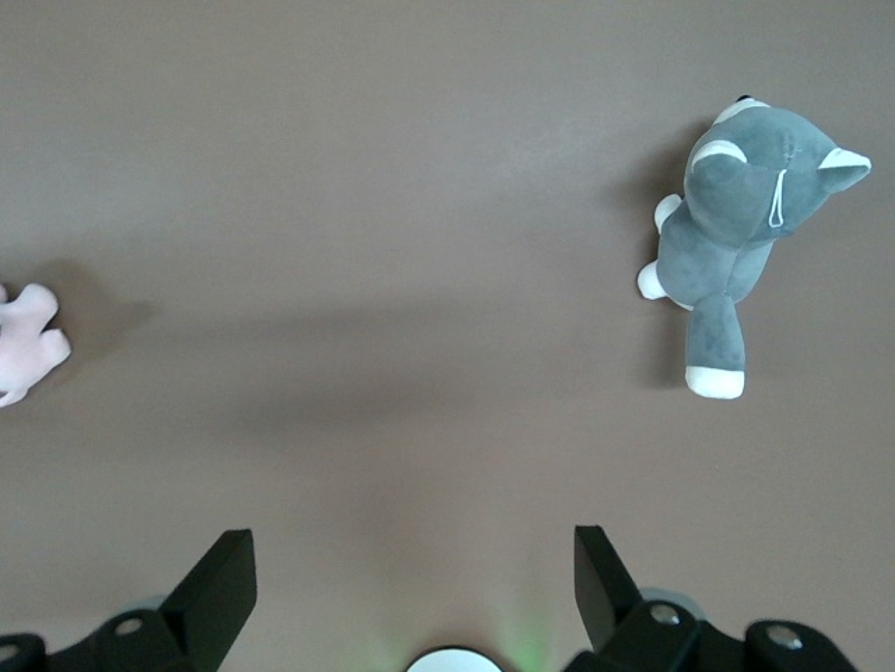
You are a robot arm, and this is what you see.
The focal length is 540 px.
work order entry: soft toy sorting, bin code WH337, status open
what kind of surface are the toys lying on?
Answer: they're on a plain, smooth grey-beige surface.
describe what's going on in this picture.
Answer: a blue-grey and white plush animal lies at the upper right, and part of a pale pink soft toy pokes in at the left edge. two black gripper fingers reach in from the bottom, with a white rounded object between them. nothing is being held.
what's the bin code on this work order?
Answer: the bin code is WH337.
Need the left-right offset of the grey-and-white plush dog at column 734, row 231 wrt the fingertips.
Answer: From here, 10 inches right.
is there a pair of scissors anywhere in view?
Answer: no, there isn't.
